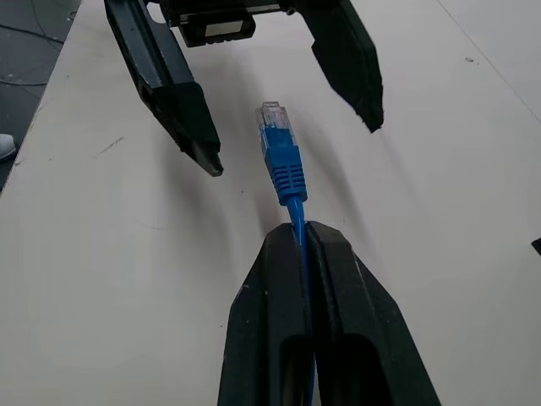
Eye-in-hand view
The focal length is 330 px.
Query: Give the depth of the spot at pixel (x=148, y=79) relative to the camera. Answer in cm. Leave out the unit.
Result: 10.9
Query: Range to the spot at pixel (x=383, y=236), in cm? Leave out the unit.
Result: 17.9
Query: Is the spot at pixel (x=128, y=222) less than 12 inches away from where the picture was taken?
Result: yep
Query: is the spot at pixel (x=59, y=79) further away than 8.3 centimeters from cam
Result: yep
